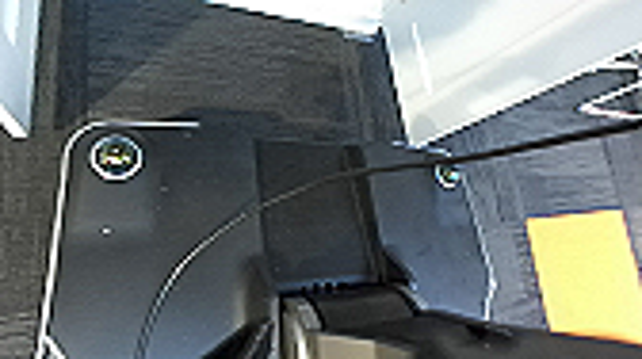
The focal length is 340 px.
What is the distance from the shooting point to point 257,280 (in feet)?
1.38

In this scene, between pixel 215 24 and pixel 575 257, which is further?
pixel 575 257

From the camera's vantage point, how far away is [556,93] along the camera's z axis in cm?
136.9

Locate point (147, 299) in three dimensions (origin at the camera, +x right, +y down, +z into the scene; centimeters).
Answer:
(-18.4, 12.1, 37.2)

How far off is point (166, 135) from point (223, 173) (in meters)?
0.09

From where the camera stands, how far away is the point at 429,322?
0.34 meters

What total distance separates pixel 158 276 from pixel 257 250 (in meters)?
0.12

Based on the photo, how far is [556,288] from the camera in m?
1.10

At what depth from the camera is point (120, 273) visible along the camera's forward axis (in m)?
0.37

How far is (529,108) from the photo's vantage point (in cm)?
127.0

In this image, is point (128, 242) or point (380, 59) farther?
point (380, 59)

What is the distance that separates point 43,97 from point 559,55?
886 mm

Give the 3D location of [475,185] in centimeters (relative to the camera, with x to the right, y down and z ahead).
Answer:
(49.4, -1.2, 106.1)

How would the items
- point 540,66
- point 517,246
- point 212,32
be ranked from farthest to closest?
1. point 517,246
2. point 212,32
3. point 540,66

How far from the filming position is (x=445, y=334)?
29.0 cm

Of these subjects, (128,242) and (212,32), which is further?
(212,32)

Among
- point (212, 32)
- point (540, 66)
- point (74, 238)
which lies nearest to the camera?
point (74, 238)

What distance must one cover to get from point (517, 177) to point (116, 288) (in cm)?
120.5

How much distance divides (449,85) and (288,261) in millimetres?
538

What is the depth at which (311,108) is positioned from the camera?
865mm

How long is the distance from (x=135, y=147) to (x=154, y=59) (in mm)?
397

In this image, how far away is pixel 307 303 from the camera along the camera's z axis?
1.250 ft

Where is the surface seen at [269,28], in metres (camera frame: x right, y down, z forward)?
(-0.118, -0.403, 0.858)
